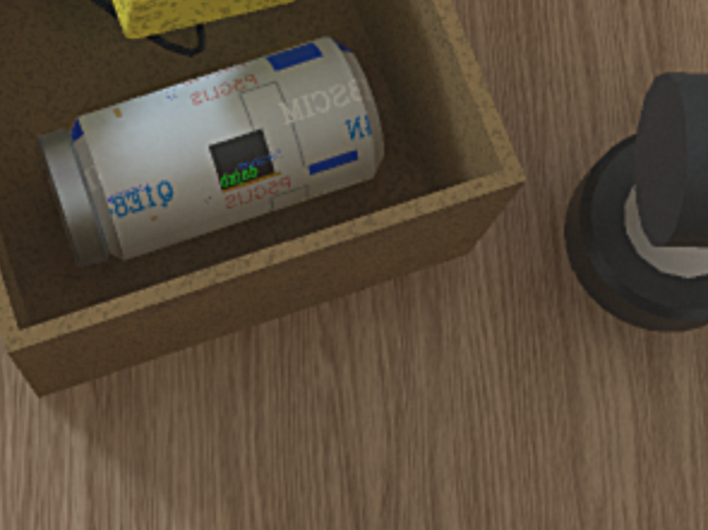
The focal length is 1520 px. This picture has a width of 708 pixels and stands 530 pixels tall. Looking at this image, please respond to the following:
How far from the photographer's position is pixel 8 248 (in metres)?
0.66

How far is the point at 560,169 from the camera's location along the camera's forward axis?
0.70 metres

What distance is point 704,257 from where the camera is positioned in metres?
0.63

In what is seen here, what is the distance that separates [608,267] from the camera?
2.159ft

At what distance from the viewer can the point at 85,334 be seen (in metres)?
0.56

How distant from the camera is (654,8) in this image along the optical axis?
725 mm
